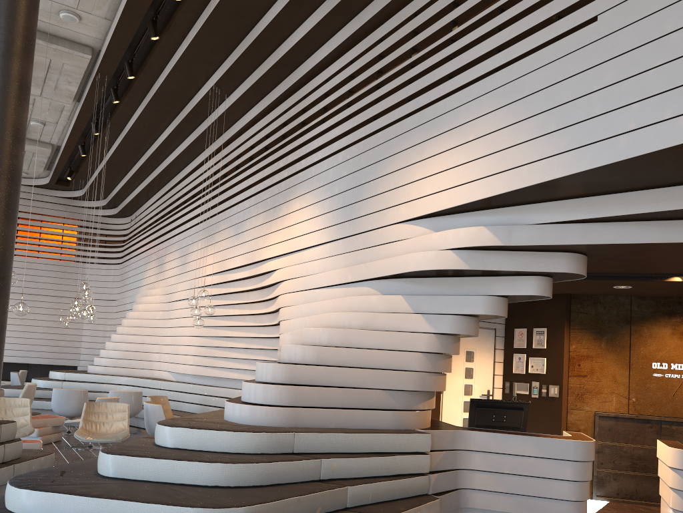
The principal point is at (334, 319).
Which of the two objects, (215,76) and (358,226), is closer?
(358,226)

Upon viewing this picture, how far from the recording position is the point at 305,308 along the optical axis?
706cm

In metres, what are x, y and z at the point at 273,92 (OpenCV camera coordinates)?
(-0.90, -3.33, 8.62)

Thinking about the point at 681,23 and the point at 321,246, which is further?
the point at 321,246

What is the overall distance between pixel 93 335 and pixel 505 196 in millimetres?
15144

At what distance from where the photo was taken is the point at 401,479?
4903 mm

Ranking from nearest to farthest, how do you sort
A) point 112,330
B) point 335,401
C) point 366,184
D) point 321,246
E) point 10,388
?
point 335,401 < point 366,184 < point 321,246 < point 10,388 < point 112,330

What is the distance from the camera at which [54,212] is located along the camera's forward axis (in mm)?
17160

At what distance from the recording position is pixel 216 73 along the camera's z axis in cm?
890

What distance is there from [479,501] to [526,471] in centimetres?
52

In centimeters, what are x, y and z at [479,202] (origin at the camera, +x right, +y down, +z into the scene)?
(122, -99, 494)

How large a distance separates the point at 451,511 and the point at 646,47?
3944 mm

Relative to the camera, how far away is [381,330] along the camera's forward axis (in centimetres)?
573

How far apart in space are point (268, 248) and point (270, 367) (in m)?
3.48

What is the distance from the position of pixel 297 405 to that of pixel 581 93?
10.5 ft

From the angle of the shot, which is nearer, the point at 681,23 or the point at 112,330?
the point at 681,23

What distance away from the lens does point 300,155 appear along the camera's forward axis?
7.75 metres

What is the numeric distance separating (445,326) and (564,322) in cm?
279

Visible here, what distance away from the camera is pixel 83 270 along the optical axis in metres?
17.3

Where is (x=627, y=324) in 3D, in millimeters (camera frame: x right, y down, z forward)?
(3637, 59, 7309)

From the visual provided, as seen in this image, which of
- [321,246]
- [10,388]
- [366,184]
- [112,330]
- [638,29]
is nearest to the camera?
[638,29]

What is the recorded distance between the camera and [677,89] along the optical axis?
11.5 ft

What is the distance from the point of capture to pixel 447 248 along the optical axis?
5.15 metres
